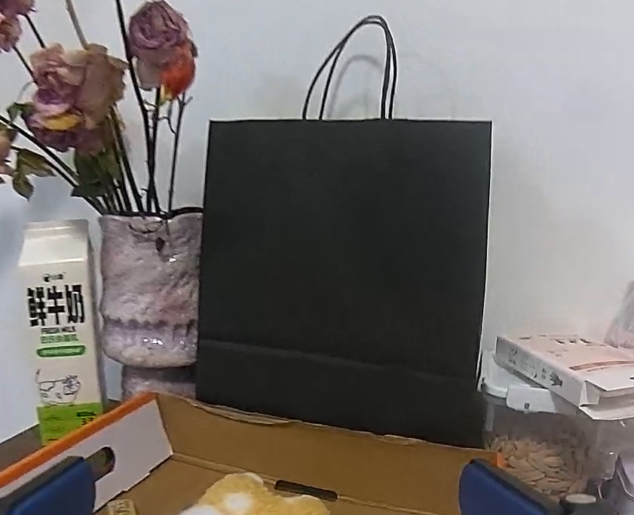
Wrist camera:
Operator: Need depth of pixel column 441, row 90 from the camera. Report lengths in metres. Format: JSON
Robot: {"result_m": 0.521}
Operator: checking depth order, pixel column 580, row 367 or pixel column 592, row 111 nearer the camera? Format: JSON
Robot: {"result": "pixel column 580, row 367"}
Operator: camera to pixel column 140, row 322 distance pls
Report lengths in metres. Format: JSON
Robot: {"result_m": 0.509}
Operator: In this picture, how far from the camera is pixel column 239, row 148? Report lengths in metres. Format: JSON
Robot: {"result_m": 0.482}
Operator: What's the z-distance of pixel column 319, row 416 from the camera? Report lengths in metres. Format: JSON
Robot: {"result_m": 0.470}
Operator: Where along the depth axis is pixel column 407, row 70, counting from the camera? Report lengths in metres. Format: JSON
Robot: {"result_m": 0.530}
